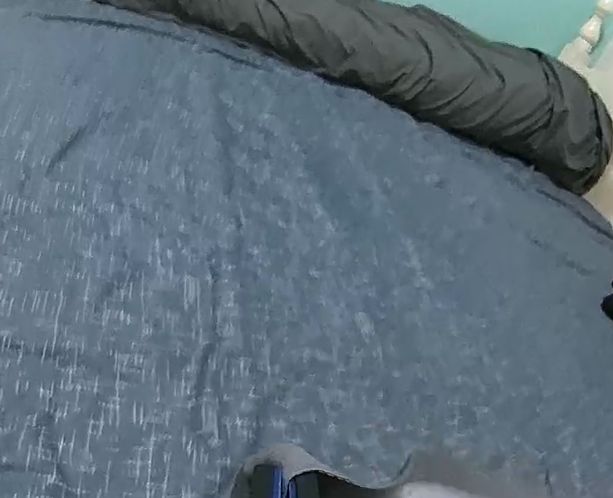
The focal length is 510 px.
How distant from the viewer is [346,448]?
264 mm

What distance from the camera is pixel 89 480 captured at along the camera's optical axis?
19.0 centimetres

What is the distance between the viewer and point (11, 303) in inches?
9.23

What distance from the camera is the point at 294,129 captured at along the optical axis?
24.99 inches

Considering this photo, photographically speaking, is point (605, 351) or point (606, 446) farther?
point (605, 351)

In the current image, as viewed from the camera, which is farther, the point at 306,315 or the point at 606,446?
the point at 606,446

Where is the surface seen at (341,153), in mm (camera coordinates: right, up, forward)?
(44, 119, 636)

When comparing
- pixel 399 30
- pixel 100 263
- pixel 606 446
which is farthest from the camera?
pixel 399 30

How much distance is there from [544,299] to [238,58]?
560 mm

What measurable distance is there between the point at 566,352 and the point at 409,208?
0.24 m

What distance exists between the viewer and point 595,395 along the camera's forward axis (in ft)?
1.50

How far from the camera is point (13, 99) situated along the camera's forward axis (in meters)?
0.39

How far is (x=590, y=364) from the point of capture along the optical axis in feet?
1.66

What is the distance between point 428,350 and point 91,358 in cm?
24.3

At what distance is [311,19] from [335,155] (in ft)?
1.26

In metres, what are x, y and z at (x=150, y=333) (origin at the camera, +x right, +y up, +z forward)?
(-0.083, -0.044, 0.266)

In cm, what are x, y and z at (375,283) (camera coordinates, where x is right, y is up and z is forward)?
(5.5, -2.8, 41.7)

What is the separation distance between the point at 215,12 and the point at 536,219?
2.092 feet

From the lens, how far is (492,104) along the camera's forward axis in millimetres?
1006

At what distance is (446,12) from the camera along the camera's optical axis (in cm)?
116.2

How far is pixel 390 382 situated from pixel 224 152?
0.28m

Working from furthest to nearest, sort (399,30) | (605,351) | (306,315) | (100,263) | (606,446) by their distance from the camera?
(399,30)
(605,351)
(606,446)
(306,315)
(100,263)

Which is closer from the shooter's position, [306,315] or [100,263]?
[100,263]
